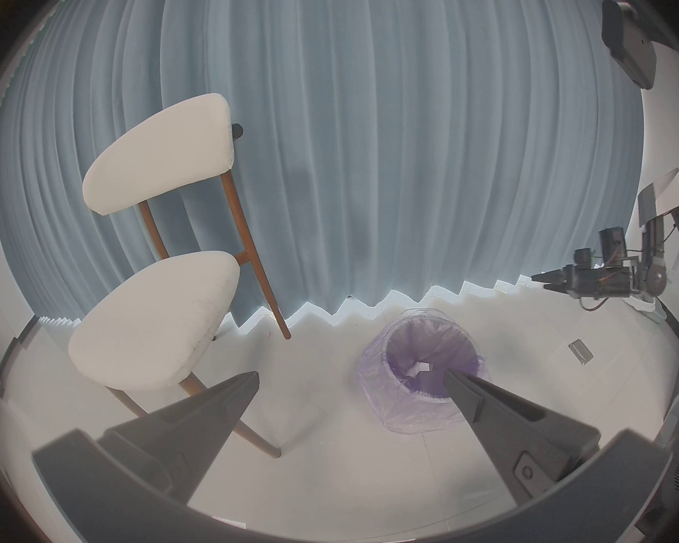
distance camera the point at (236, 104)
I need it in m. Somewhere near 0.400 metres.
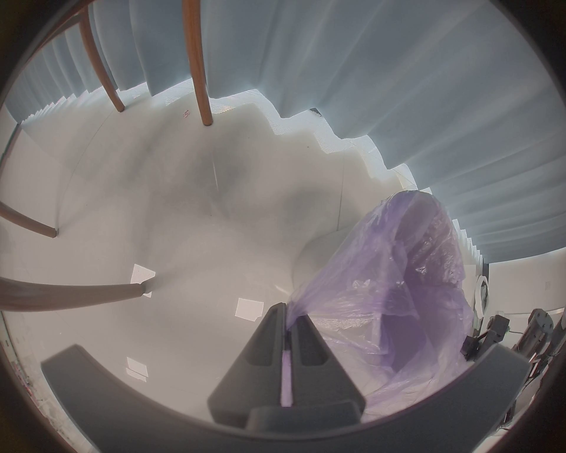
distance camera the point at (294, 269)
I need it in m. Somewhere near 0.328 metres.
